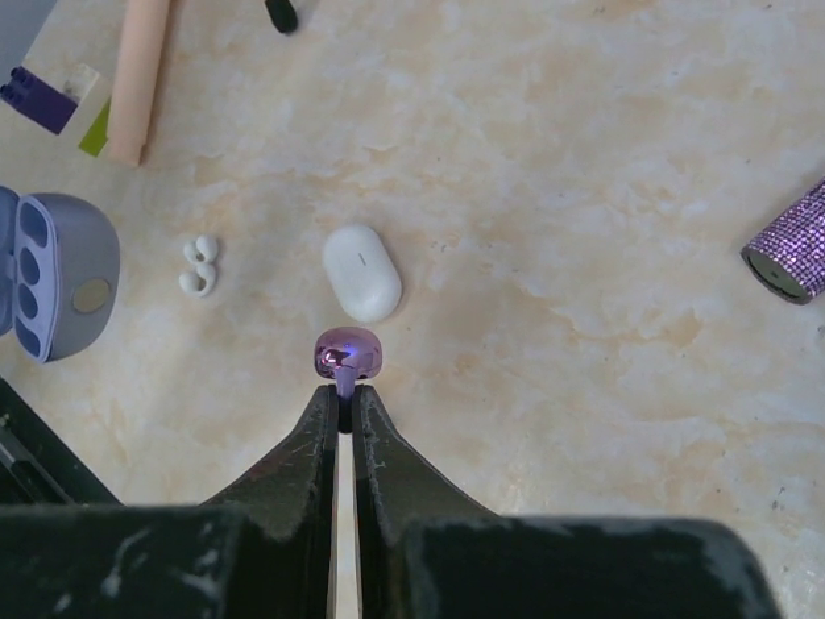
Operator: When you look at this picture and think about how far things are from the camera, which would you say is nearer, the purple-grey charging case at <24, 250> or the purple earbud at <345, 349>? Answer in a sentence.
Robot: The purple earbud is the nearer one.
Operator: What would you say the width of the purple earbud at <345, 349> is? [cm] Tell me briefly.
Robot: Just about 1.6 cm.
